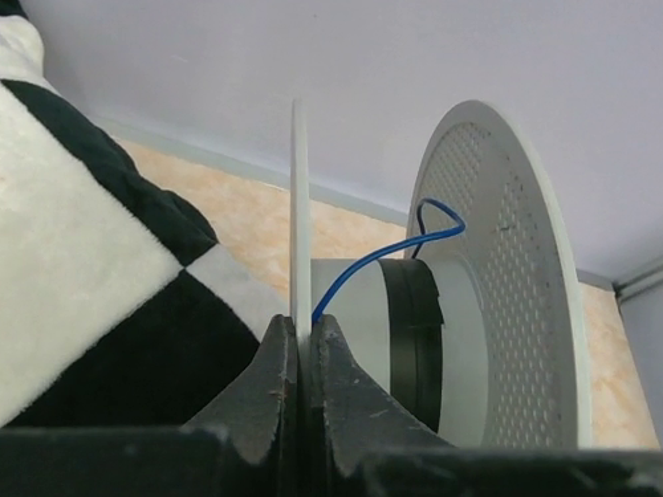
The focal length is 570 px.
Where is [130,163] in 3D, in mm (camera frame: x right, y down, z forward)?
(-133, -56, 373)

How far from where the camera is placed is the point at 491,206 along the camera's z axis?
0.592 feet

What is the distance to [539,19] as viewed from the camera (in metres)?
0.526

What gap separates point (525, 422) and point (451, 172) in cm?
9.4

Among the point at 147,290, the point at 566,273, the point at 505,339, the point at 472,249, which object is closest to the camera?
the point at 566,273

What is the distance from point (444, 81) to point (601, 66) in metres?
0.151

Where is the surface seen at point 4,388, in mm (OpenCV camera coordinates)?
(-144, 62, 244)

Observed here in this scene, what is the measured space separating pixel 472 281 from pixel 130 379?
17.4cm

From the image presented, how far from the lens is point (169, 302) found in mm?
302

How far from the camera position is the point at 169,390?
0.283 metres

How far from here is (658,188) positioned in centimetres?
73.3

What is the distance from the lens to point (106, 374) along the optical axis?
269 mm

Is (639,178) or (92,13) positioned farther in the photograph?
(639,178)

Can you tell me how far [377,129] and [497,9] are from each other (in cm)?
17.3

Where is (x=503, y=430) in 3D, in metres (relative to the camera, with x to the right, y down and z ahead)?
(0.049, 0.052, 0.164)

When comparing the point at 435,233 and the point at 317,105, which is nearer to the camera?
the point at 435,233

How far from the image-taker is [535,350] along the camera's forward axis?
152 millimetres

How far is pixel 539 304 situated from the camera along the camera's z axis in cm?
15.1

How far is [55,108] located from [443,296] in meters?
0.273

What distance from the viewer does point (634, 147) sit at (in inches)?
26.35

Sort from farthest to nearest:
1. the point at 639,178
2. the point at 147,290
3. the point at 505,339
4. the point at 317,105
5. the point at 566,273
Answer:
the point at 639,178, the point at 317,105, the point at 147,290, the point at 505,339, the point at 566,273

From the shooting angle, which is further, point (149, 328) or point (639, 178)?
point (639, 178)

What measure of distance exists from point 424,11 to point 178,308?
14.30 inches
